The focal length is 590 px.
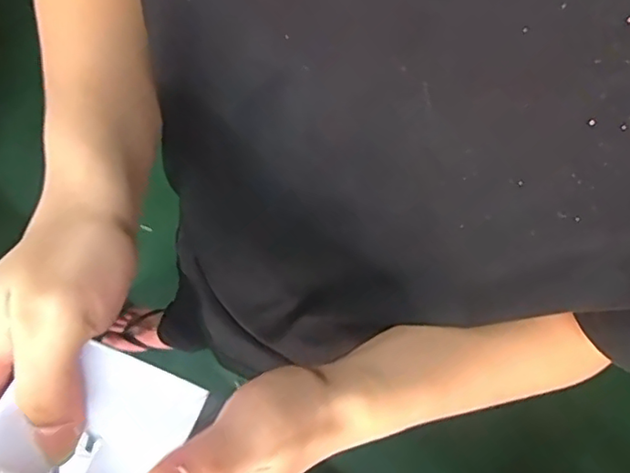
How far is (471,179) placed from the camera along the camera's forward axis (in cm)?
24.4

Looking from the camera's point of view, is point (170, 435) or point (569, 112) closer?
point (569, 112)

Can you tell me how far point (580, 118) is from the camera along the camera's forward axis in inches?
7.98

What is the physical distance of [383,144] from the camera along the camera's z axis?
10.23 inches

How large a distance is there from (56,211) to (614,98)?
227 mm

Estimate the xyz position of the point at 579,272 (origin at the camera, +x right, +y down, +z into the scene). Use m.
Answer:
(0.119, 0.016, 0.261)

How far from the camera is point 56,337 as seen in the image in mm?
231

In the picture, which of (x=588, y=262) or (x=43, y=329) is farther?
(x=588, y=262)

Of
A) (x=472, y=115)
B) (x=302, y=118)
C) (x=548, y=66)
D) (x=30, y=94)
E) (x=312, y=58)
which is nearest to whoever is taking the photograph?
(x=548, y=66)

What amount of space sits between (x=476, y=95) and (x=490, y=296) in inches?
5.18

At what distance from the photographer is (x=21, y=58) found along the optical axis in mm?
1703

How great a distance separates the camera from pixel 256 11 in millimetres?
246

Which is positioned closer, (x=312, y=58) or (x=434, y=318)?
(x=312, y=58)

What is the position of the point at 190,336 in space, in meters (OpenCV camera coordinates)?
(-0.119, 0.096, 0.573)

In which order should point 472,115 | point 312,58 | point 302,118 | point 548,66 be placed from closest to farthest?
point 548,66 → point 472,115 → point 312,58 → point 302,118

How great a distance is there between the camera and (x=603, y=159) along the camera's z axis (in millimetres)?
209

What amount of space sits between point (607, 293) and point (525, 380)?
0.115 m

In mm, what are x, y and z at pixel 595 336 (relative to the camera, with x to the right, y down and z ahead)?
(156, 56, 322)

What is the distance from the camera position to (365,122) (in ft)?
0.843

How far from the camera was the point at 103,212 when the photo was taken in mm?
264

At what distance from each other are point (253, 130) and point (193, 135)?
54mm

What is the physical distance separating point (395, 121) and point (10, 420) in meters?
0.195

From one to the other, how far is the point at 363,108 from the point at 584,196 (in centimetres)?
9.6
